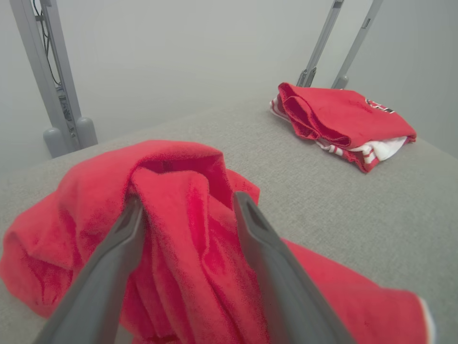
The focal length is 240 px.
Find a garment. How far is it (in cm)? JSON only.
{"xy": [355, 128], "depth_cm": 32.0}
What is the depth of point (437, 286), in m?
0.196
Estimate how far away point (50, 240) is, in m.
0.118
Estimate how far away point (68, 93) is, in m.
0.515
